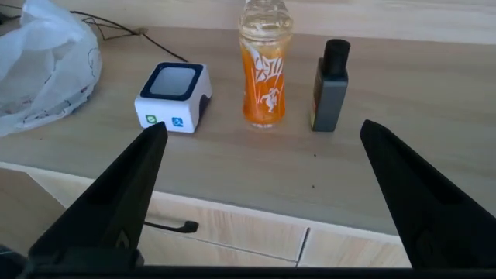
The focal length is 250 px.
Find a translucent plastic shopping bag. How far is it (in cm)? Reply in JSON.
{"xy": [43, 66], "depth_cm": 56.7}
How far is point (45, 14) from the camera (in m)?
0.505
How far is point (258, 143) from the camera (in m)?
0.399
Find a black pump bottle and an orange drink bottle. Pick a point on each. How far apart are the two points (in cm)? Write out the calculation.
Black pump bottle: at (330, 87), depth: about 33.8 cm
Orange drink bottle: at (266, 69), depth: about 32.8 cm
Gap across the image: about 8.9 cm
Depth gap = 33.8 - 32.8 = 1.0 cm
Straight-line distance = sqrt(gap across the image^2 + depth gap^2) = sqrt(8.9^2 + 1.0^2) = 9.0 cm
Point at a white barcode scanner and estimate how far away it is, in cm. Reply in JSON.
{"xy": [173, 96], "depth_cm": 38.9}
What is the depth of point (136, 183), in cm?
8.5
